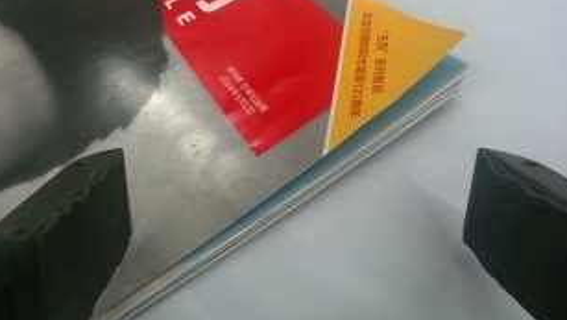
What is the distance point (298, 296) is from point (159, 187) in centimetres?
5.4

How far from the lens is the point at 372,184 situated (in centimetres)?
13.4

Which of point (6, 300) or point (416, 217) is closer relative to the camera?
point (6, 300)

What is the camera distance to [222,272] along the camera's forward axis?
12.2 cm

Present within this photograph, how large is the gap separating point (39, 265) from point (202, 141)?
0.075m

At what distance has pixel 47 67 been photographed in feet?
0.462

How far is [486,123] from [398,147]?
3.3cm

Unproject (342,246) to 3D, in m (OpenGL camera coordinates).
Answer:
(0.018, -0.027, -0.126)

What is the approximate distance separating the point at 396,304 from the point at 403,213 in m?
0.027

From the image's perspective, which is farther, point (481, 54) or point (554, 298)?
point (481, 54)

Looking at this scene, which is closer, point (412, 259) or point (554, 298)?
point (554, 298)

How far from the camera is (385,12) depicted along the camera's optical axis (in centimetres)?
14.9

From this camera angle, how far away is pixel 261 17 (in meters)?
0.150

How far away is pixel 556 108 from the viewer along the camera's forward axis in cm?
14.5

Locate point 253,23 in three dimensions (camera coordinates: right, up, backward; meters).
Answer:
(-0.011, 0.052, -0.149)

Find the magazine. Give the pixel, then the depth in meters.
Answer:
(148, 89), 0.138 meters

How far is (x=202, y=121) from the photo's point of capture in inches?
5.27

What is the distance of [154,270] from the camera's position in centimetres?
11.6
